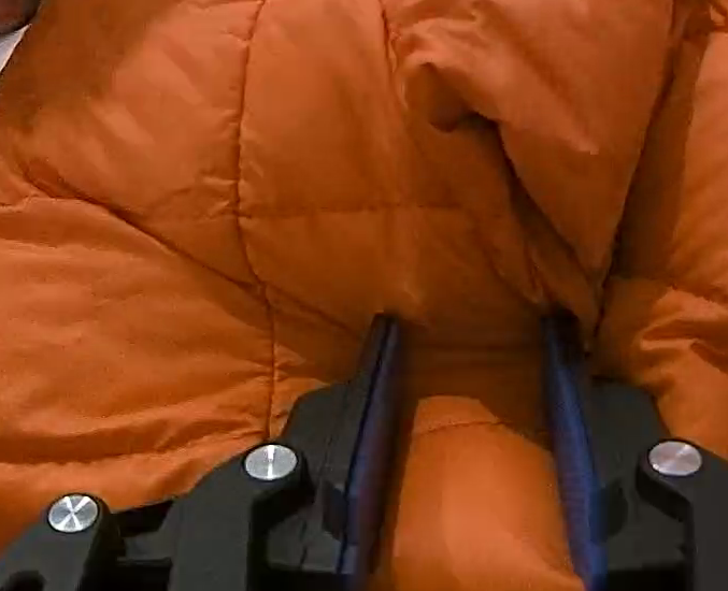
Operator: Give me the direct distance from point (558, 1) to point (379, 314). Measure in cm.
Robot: 5.8 cm.
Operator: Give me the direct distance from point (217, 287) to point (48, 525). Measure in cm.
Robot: 5.5 cm.
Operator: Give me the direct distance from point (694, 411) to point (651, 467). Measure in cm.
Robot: 1.9 cm.
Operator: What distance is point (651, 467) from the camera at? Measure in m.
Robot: 0.074 m.
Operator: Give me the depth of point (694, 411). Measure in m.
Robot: 0.087 m.
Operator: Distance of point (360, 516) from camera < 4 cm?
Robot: Nope.
